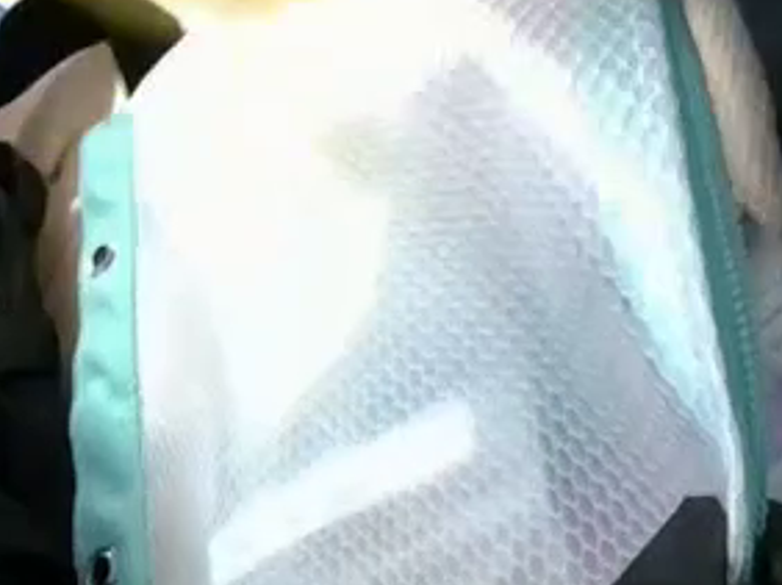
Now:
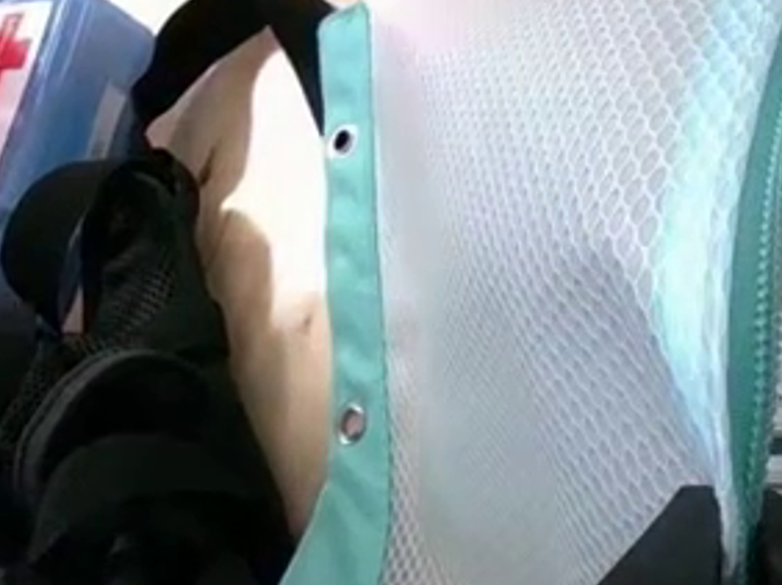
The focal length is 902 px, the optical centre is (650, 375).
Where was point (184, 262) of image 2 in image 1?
[15, 276]
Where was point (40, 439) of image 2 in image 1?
out of view
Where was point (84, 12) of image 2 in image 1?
out of view
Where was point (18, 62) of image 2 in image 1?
out of view
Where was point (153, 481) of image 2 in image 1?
out of view
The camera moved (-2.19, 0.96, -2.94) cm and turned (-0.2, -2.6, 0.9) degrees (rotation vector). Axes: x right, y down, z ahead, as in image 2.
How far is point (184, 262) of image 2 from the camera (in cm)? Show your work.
Same point in image 1: (15, 276)
Lens distortion: too large to triangulate
Depth ~ 32.8 cm
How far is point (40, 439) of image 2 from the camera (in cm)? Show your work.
Same point in image 1: out of view, so can't triangulate
Depth ~ 24.2 cm
